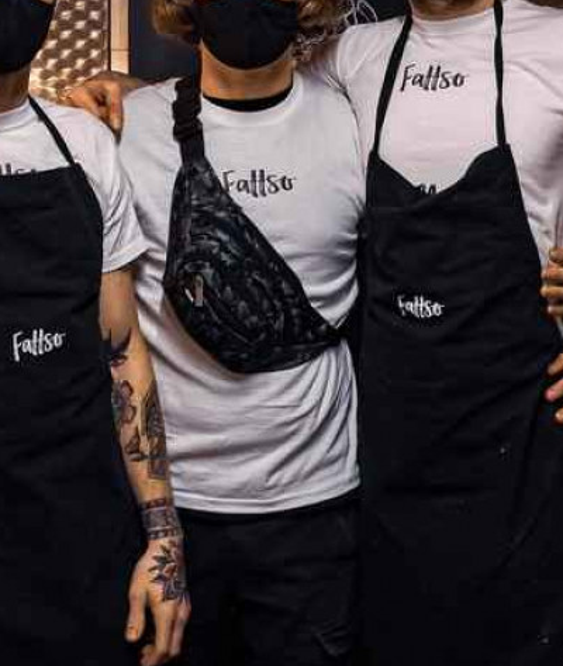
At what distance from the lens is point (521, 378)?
6.71ft

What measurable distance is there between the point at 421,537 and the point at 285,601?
301mm

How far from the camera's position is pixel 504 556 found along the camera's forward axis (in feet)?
6.78

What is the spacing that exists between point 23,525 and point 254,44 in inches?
35.6

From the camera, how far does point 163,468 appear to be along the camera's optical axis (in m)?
2.03

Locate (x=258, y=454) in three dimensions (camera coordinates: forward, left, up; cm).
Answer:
(219, 4, -22)

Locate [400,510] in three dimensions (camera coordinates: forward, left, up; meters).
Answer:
(2.16, -0.21, -0.32)

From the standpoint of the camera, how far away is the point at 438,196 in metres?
2.04

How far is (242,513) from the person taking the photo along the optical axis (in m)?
2.19

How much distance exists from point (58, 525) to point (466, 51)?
42.1 inches

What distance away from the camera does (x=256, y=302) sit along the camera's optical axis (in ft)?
7.01

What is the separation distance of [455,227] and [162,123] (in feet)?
1.91

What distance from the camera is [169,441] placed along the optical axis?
2.21 metres

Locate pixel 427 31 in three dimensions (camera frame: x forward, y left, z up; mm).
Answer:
(2162, -263, 544)

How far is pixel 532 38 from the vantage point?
2.06 meters

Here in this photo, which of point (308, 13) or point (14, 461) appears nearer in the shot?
point (14, 461)

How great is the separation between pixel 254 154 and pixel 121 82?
1.39 ft

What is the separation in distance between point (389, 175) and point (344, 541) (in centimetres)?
69

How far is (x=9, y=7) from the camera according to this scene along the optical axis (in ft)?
5.72

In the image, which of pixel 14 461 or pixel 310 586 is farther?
pixel 310 586
